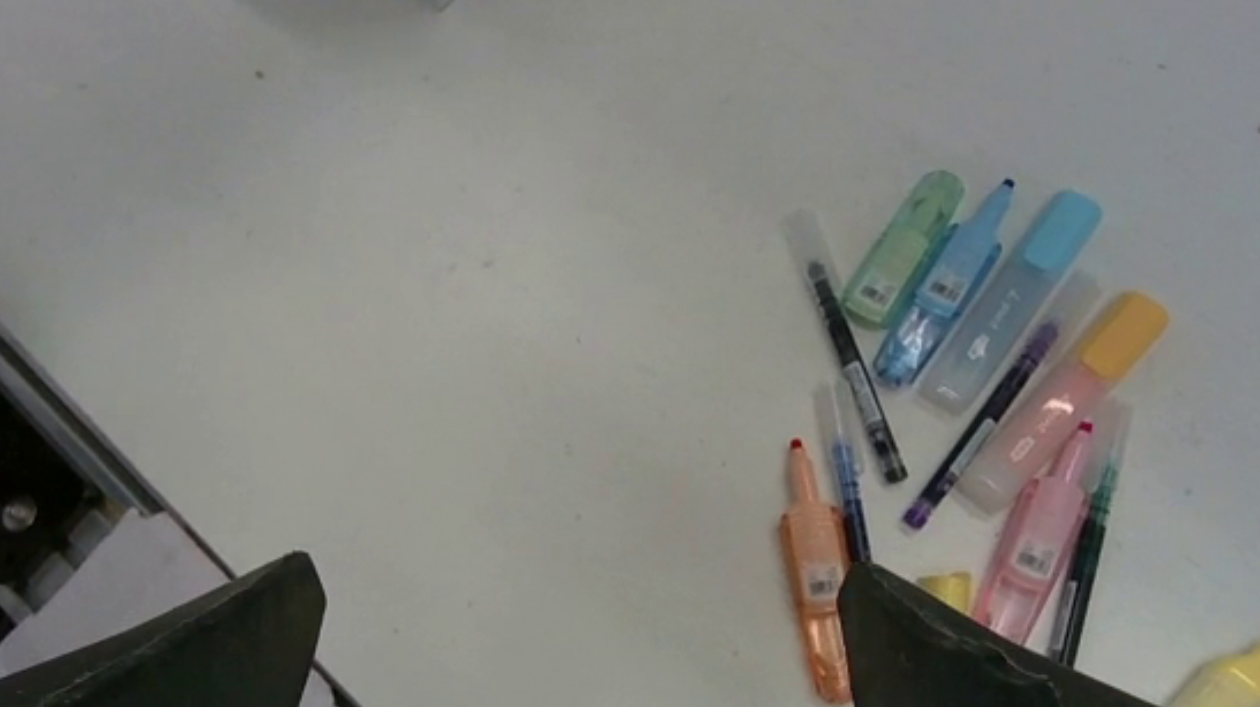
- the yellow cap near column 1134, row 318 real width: 2.5 centimetres
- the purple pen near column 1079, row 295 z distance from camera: 41.0 centimetres
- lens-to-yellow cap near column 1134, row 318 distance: 39.0 centimetres
